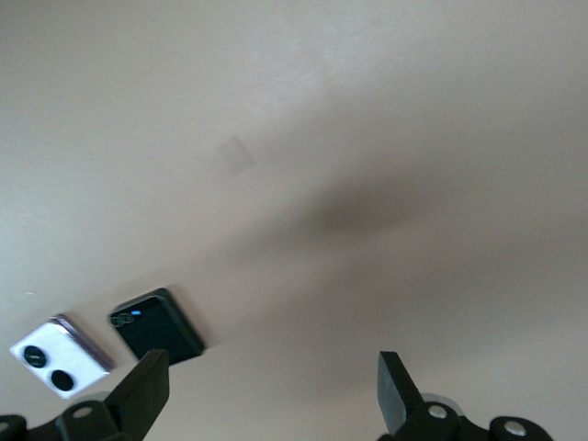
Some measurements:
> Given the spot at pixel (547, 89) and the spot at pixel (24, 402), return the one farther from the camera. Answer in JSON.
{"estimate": "spot at pixel (24, 402)"}
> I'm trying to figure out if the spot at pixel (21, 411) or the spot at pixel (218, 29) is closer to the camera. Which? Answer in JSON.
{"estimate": "spot at pixel (218, 29)"}
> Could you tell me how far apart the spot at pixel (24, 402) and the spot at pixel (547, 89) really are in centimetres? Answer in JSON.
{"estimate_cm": 65.5}
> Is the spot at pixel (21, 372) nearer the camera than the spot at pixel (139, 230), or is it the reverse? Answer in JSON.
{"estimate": "spot at pixel (139, 230)"}
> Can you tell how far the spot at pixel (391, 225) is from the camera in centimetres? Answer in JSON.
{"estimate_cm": 32.1}
